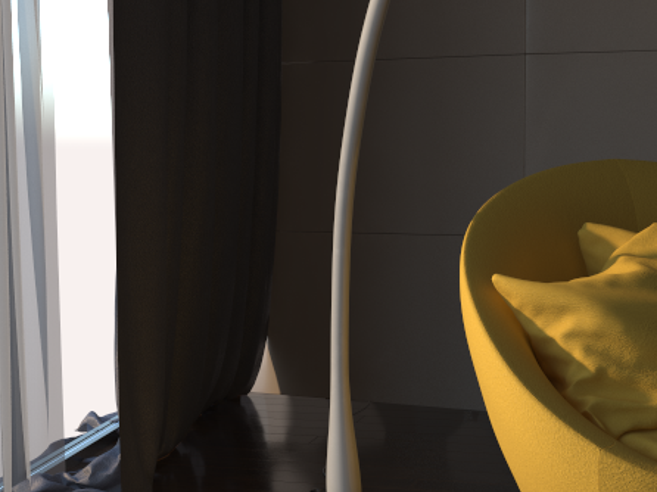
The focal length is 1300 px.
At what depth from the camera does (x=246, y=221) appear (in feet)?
16.2

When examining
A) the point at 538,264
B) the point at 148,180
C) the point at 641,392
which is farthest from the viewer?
the point at 148,180

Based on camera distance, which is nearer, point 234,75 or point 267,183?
point 234,75

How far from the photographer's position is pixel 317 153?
17.6 ft

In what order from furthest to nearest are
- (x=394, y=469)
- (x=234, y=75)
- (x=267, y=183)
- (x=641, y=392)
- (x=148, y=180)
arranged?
(x=267, y=183), (x=234, y=75), (x=394, y=469), (x=148, y=180), (x=641, y=392)

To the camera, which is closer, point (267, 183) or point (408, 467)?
point (408, 467)

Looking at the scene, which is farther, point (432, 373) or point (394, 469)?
point (432, 373)

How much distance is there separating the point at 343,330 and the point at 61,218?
1326 mm

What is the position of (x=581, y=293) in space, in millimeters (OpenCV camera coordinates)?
(570, 108, 2904)

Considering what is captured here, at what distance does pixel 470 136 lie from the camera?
5057mm

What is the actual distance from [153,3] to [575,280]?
1.45m

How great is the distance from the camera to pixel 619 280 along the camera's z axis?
9.78ft

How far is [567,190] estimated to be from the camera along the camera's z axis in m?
3.47

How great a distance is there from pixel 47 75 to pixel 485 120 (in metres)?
1.81

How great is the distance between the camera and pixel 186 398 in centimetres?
437

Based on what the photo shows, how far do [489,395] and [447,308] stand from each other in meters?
2.30

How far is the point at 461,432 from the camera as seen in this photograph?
4.73 metres

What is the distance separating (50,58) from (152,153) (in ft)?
1.76

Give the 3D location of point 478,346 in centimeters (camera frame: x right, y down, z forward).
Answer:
(34, 23, 289)

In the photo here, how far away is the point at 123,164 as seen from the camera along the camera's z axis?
3597 mm

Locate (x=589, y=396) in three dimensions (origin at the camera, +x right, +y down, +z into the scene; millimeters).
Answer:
(579, 334, 2845)

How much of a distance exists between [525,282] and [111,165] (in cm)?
217

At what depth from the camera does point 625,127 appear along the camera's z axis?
15.9 ft
